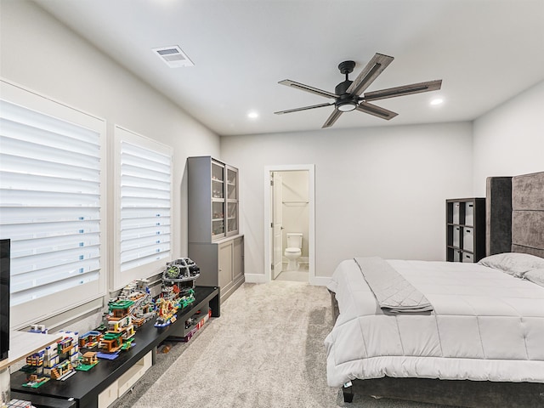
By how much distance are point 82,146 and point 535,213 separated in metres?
4.32

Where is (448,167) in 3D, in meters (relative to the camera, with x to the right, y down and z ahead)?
(2.81, -0.57, 4.59)

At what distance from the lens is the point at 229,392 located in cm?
211

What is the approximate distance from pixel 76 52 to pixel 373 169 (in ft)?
13.7

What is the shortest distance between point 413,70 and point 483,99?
150cm

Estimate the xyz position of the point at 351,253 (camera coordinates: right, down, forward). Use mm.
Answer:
(1341, 839, 4867)

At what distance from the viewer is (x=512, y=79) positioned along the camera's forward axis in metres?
3.03

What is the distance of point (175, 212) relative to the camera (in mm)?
3721

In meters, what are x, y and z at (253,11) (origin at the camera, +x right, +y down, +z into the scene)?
(-0.12, -1.30, 1.95)

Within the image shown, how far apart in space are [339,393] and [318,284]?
289 centimetres

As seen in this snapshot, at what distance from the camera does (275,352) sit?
2.68 meters

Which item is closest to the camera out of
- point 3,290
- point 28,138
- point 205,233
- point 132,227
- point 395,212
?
point 3,290

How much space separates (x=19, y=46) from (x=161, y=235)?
205 cm

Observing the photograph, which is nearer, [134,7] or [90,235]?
[134,7]

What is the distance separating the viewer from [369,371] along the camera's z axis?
5.92 feet

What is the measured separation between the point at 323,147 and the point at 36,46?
394 centimetres

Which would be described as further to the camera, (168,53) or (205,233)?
(205,233)

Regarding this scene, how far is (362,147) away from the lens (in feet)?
15.9

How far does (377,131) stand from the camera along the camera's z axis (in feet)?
15.8

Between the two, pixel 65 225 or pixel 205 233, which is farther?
pixel 205 233

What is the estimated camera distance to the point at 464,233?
4074 millimetres

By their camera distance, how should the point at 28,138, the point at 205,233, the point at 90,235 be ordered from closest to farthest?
the point at 28,138
the point at 90,235
the point at 205,233

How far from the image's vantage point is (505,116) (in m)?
3.69
